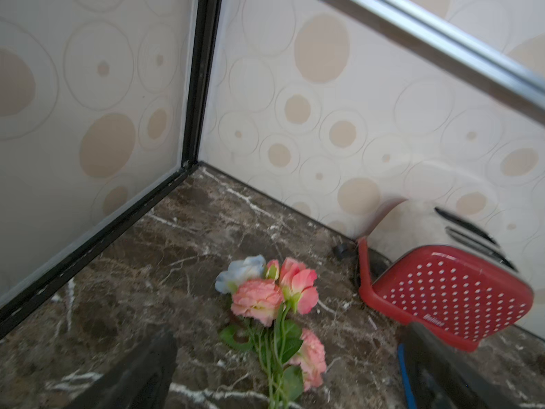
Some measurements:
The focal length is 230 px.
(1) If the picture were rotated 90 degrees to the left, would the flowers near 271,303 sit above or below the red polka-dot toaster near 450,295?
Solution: below
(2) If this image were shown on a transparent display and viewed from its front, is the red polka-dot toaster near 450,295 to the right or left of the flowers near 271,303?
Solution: right
